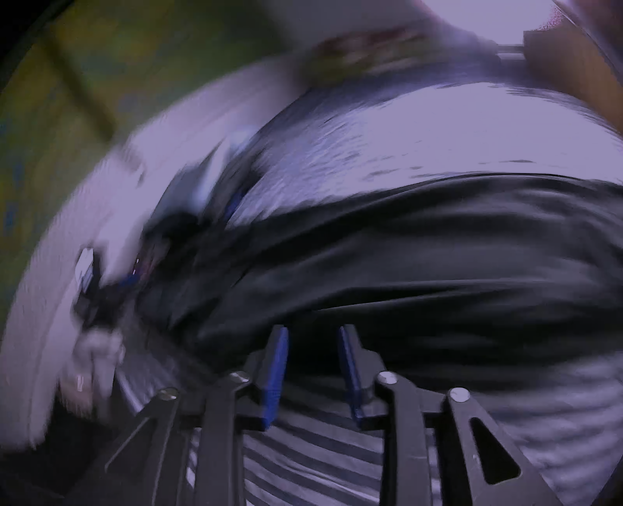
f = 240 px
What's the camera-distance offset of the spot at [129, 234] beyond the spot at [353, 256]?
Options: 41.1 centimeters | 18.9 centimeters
41.1 centimeters
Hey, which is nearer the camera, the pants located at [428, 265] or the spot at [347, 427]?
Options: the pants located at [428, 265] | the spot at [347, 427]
the spot at [347, 427]
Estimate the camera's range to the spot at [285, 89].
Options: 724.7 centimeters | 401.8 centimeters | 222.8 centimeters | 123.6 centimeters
123.6 centimeters
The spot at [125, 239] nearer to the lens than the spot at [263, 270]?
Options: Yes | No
No
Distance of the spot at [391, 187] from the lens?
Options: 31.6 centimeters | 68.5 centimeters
31.6 centimeters
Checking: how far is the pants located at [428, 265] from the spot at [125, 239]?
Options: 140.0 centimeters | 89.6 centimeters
89.6 centimeters
